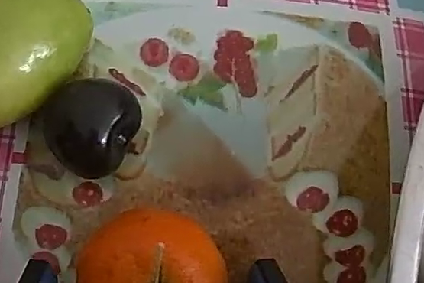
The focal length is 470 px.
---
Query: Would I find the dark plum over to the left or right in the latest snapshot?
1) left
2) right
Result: 1
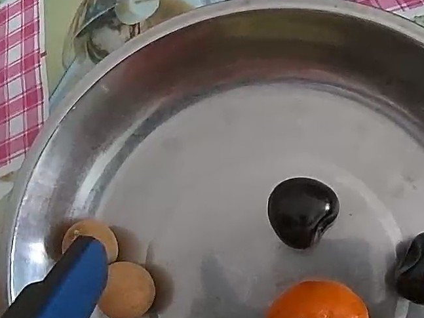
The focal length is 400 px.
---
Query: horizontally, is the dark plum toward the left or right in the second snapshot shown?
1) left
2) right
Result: 2
